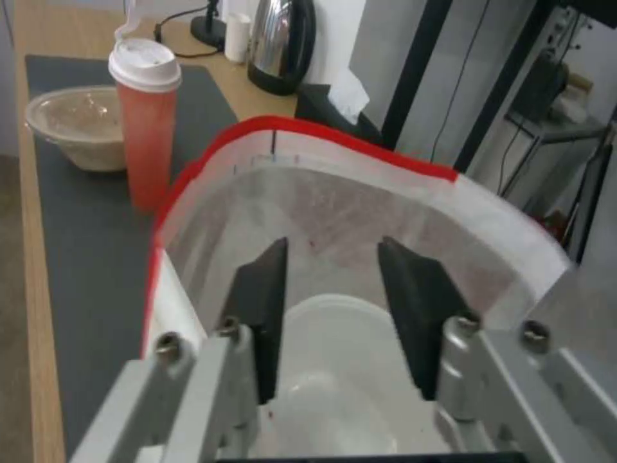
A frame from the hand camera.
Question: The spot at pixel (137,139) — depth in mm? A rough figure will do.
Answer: 448 millimeters

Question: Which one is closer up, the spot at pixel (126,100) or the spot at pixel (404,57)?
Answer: the spot at pixel (126,100)

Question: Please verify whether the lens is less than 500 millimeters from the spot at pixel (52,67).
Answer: no

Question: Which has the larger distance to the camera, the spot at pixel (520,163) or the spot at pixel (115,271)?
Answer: the spot at pixel (520,163)

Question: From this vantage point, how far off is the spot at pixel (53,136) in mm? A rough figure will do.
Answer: 461 millimeters

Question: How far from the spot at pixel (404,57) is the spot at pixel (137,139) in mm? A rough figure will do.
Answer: 727 millimeters

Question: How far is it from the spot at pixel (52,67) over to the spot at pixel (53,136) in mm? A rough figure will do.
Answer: 307 millimeters

